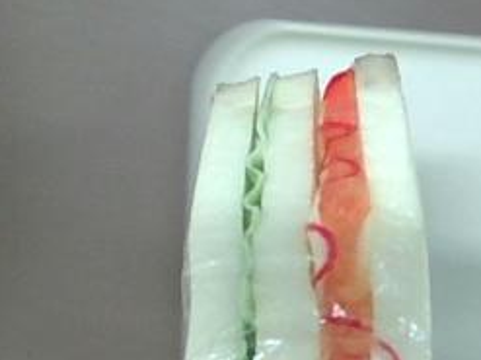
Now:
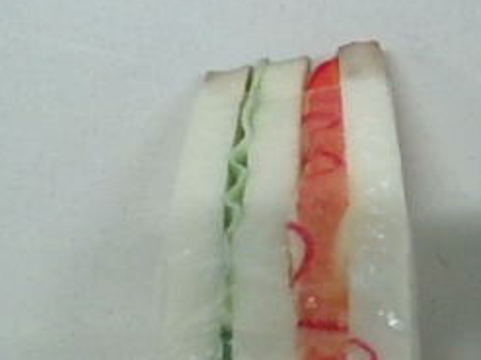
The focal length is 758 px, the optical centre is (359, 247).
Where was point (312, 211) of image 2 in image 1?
moved
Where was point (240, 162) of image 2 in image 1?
moved
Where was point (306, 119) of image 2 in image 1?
moved
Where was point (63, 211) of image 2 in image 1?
out of view
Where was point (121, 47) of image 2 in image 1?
out of view
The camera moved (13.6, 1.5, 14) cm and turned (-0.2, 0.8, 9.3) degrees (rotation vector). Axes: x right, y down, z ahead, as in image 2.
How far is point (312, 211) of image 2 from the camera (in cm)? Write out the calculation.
Same point in image 1: it moved, so can't triangulate
Depth ≈ 15.1 cm
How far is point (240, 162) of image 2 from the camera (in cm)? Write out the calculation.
Same point in image 1: it moved, so can't triangulate
Depth ≈ 16.4 cm
